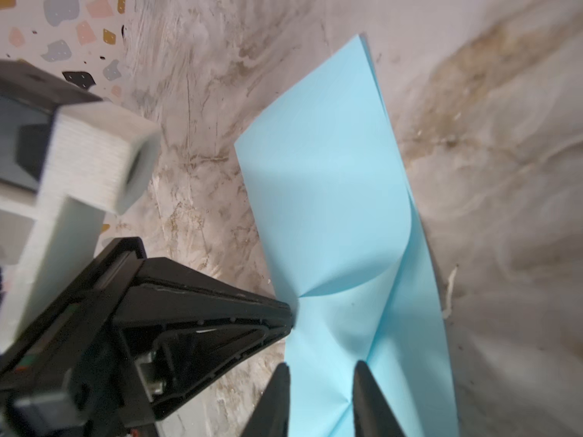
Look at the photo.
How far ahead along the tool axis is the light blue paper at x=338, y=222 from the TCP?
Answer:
5.3 cm
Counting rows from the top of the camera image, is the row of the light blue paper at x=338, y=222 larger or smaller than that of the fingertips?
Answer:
smaller
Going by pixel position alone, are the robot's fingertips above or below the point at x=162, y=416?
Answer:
above
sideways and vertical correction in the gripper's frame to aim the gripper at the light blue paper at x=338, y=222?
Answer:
1.0 cm right, 3.2 cm up
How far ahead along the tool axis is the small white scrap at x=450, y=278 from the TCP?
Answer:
1.4 cm
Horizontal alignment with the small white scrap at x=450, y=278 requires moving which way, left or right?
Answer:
right
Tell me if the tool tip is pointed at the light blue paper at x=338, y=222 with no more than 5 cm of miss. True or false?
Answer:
true
